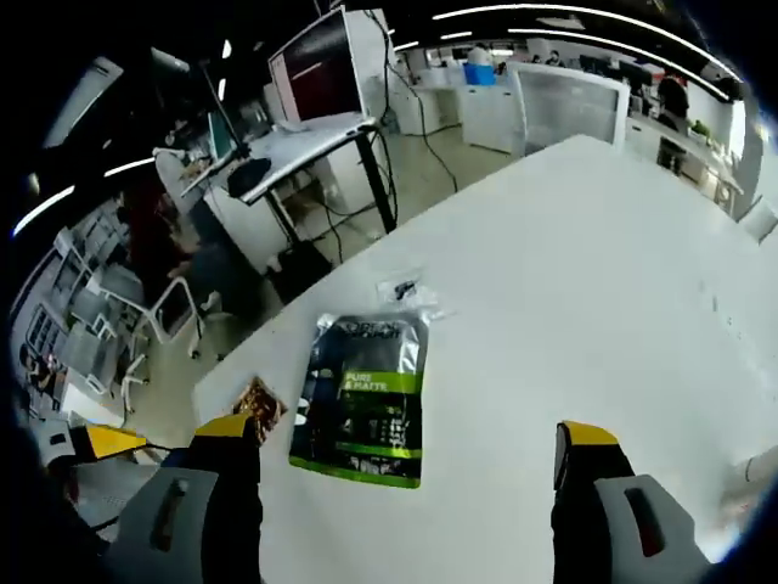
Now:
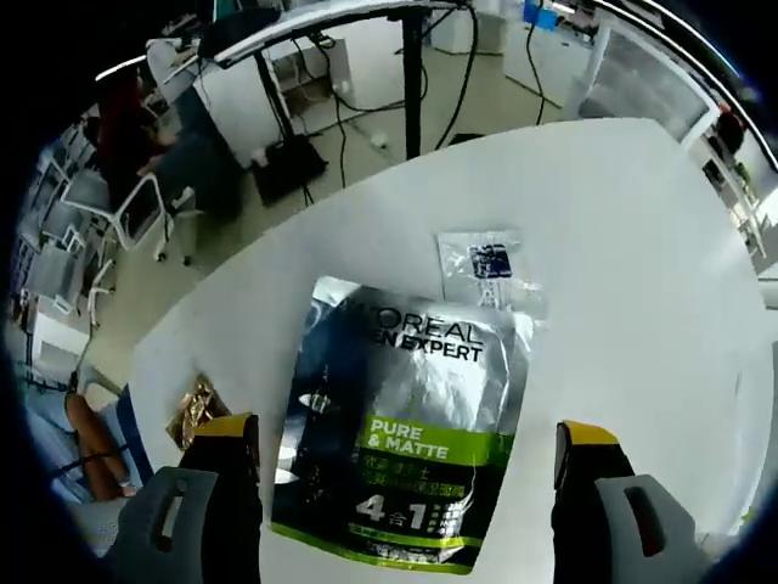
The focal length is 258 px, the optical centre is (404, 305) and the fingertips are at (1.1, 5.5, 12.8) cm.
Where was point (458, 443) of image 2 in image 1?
[391, 380]
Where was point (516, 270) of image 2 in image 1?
[418, 291]
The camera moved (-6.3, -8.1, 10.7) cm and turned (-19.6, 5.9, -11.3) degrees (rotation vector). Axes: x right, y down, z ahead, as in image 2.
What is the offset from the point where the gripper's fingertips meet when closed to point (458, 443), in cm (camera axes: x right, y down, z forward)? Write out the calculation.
In image 1: (391, 380)
Lens distortion: too large to triangulate
Estimated depth ≈ 10.7 cm
Right of the camera ≈ 2.5 cm
Down from the camera ≈ 6.5 cm
Offset = (right, down, depth) - fingertips = (2.5, 6.5, 10.7) - (1.1, 5.5, 12.8) = (1.4, 1.0, -2.1) cm
Is that point where the fingertips would close? yes
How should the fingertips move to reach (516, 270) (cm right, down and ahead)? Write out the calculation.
In image 1: (418, 291)
Lens distortion: too large to triangulate
Estimated depth ≈ 13.8 cm
Right of the camera ≈ 6.4 cm
Down from the camera ≈ -2.0 cm
Offset = (right, down, depth) - fingertips = (6.4, -2.0, 13.8) - (1.1, 5.5, 12.8) = (5.3, -7.5, 1.0) cm
Is that point where the fingertips would close? no
